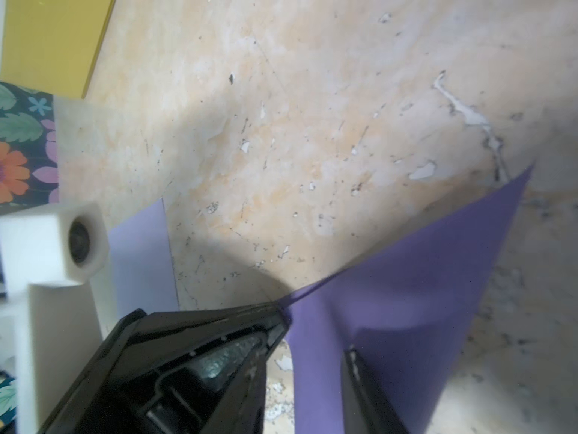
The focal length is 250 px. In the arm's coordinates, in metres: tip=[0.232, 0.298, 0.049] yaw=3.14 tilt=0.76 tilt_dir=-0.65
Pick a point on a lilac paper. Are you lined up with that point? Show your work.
Lilac paper: at (398, 306)
Going straight down, the gripper lands at: (343, 328)
Offset right in the image: about 0.025 m
Offset up in the image: about 0.015 m
Image right, in the arm's axes = (cos(yaw), sin(yaw)) = (cos(3.14), sin(3.14)) = (-1.000, 0.002)
Image up, in the arm's axes = (-sin(yaw), cos(yaw)) = (-0.002, -1.000)
Move = offset right * image right + offset up * image up = 0.025 * (-1.000, 0.002) + 0.015 * (-0.002, -1.000) = (-0.025, -0.015) m
New position = tip + move = (0.232, 0.298) + (-0.025, -0.015) = (0.207, 0.283) m
Distance to move = sqrt((-0.025)^2 + (-0.015)^2) = 0.029 m
Lined up (within 0.02 m)? 0.029 >= 0.02, so no
